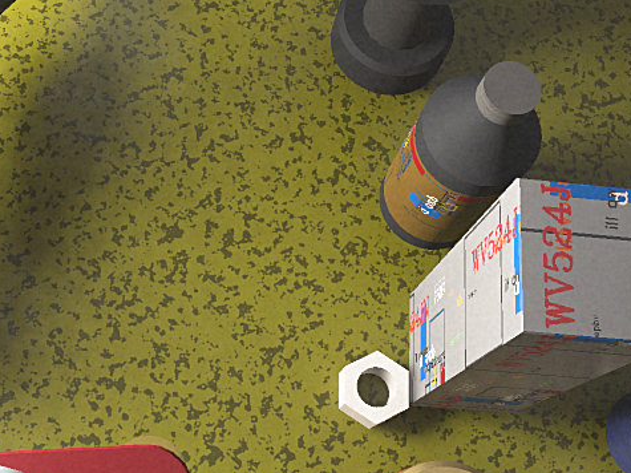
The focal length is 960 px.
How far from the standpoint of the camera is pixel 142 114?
0.628m

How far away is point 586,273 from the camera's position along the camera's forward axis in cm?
42.1

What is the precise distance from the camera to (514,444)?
1.948ft

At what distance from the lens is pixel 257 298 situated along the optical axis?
0.599 meters

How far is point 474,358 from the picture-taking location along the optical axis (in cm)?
46.8

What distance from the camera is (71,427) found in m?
0.556

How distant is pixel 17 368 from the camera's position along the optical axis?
1.845 ft

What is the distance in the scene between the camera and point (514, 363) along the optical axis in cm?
46.4

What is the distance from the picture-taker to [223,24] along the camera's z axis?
65.9 cm
